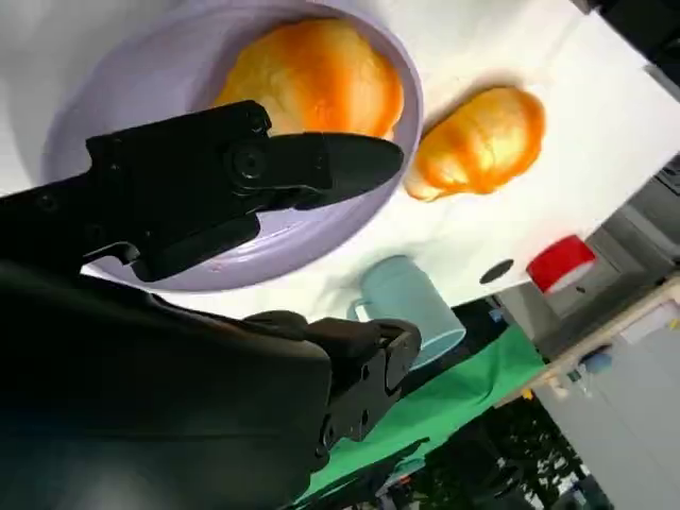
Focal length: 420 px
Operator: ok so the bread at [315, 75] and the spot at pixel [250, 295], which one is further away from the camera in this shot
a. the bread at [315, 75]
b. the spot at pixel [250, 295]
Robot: b
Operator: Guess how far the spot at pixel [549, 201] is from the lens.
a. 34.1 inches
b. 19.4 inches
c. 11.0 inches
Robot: b
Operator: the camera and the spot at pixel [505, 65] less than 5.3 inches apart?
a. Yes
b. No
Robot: b
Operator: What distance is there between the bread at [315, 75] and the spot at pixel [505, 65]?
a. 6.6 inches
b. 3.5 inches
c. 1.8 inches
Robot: a
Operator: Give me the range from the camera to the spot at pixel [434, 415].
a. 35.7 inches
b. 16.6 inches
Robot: a
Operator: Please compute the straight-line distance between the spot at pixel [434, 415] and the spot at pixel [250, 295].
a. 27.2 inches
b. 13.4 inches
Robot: a
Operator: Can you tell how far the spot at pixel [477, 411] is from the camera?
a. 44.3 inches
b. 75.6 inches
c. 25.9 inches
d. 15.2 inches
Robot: a
